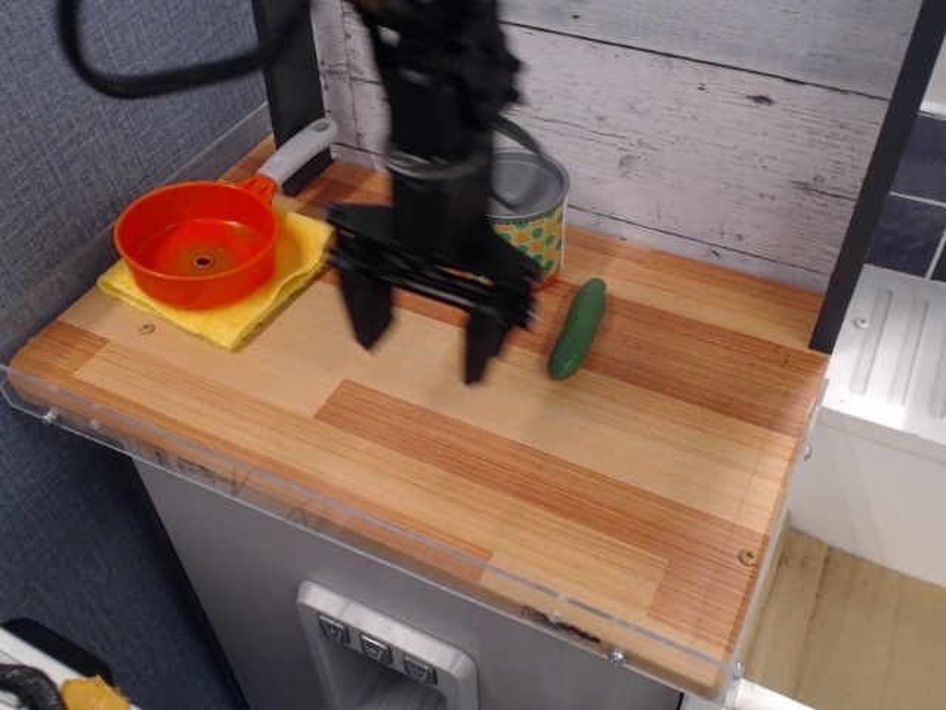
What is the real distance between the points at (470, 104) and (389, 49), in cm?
4.0
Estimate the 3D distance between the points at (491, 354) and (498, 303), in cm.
2.7
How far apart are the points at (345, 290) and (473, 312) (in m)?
0.064
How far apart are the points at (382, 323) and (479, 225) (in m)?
0.075
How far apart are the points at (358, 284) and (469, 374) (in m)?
0.064
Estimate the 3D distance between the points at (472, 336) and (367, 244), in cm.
6.2
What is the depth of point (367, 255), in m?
0.401
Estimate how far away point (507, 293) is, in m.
0.378
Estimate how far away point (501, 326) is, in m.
0.382
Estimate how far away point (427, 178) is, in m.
0.339
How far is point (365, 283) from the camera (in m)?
0.400
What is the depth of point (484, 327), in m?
0.384
